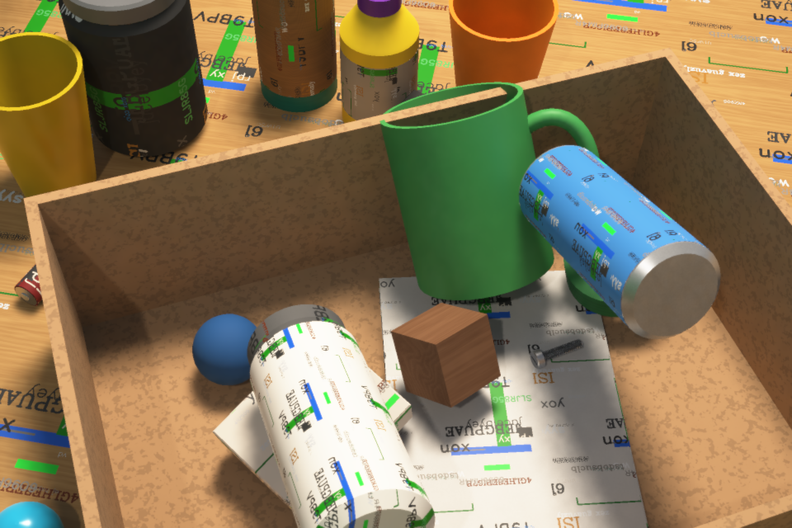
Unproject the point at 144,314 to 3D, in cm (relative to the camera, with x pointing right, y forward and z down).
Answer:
(-16.0, 70.2, 3.2)

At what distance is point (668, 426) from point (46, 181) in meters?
0.43

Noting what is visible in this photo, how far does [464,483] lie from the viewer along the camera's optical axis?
2.030 ft

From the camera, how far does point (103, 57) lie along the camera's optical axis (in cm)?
71.4

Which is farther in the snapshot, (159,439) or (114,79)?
(114,79)

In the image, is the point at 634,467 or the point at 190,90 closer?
the point at 634,467

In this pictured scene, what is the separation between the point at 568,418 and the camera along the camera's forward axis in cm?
64.6

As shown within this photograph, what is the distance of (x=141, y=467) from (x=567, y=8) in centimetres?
51.2

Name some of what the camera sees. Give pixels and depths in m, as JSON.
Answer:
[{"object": "bolt", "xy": [553, 353], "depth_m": 0.665}, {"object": "cup", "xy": [50, 126], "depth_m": 0.696}]

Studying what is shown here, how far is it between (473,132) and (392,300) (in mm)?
138

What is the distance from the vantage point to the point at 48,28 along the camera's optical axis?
88.0cm

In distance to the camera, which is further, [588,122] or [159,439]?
[588,122]

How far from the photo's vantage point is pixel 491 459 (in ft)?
2.06

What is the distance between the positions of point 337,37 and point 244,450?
396 millimetres

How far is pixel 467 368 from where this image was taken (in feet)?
2.04

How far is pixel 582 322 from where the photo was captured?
69.0 centimetres

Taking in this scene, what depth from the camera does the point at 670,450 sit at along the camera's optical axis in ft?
2.12

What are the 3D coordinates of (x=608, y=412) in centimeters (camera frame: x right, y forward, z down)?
(12.5, 64.9, 8.8)
